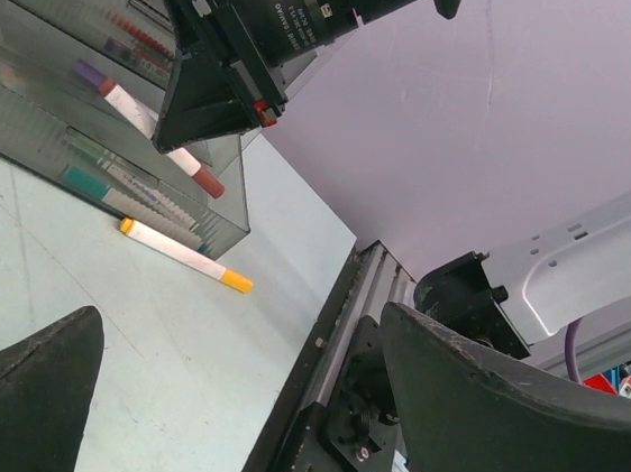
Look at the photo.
Question: Ignoring left-right and up-down, how far ahead of the fingers along the gripper's axis is the marker seen at x=135, y=230?
a: 160mm
b: 79mm
Answer: a: 160mm

Question: so is the marker seen at x=135, y=230 left of the tool tip or what
a: Yes
b: No
Answer: a: Yes

